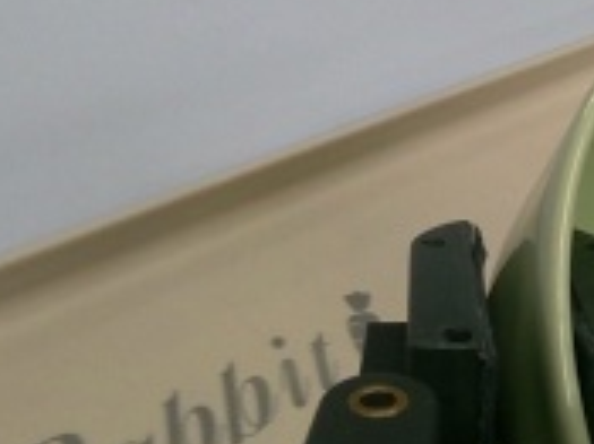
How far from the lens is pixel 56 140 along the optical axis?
202mm

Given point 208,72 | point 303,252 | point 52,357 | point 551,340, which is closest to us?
point 551,340

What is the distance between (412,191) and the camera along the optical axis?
206 millimetres

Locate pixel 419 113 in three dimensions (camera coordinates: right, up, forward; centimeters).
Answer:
(3.6, 3.1, 21.1)

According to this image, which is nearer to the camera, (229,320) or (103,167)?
(229,320)

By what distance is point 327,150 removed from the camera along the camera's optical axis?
19.9 centimetres

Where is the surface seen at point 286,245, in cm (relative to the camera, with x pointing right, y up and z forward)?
(-0.2, -0.6, 19.0)

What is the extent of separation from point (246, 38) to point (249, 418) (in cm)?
12.1

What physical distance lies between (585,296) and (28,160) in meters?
0.157

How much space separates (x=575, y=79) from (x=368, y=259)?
109 mm

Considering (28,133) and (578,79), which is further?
(578,79)

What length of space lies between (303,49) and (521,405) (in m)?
0.176

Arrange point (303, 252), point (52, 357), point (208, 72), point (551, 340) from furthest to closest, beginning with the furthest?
1. point (208, 72)
2. point (303, 252)
3. point (52, 357)
4. point (551, 340)

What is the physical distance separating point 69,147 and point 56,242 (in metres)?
0.039

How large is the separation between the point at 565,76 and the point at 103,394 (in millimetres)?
174

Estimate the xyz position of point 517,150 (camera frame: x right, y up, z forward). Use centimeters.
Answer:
(6.8, 2.2, 22.1)

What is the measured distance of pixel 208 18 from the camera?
0.236 metres

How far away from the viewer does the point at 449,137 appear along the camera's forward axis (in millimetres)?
219

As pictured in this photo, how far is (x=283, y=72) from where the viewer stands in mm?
228

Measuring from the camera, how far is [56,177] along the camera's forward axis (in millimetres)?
196

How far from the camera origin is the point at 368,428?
65mm

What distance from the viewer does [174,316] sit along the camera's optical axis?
0.175 m

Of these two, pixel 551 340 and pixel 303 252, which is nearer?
pixel 551 340
